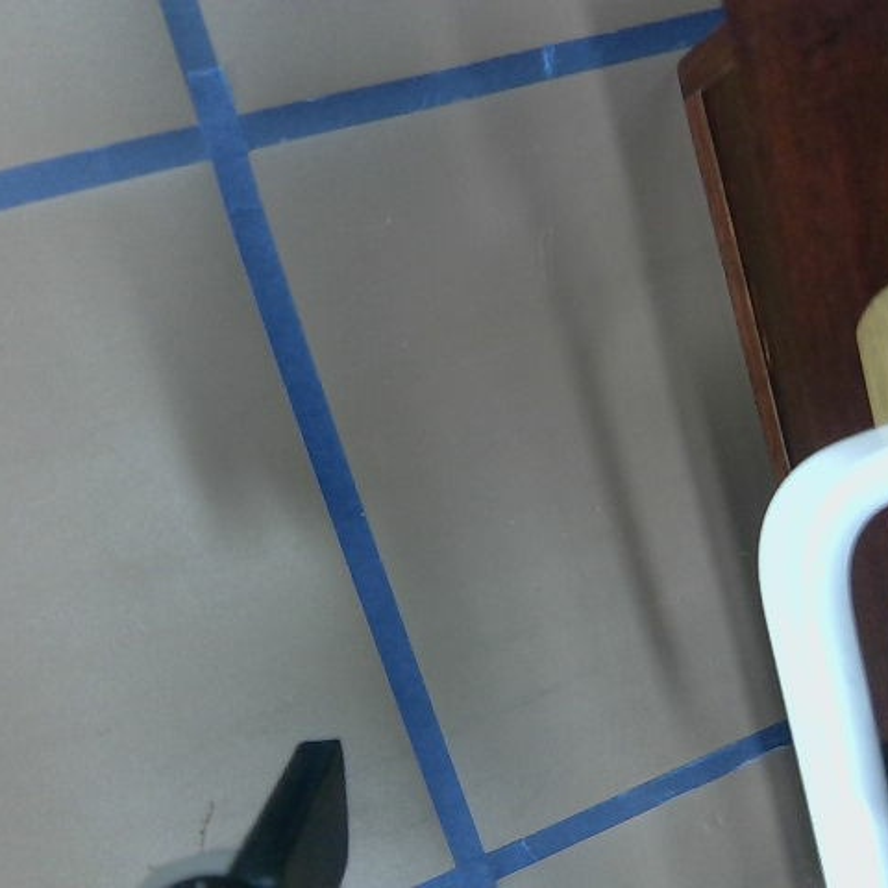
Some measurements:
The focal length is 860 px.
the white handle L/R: right
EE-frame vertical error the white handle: 2.0 inches up
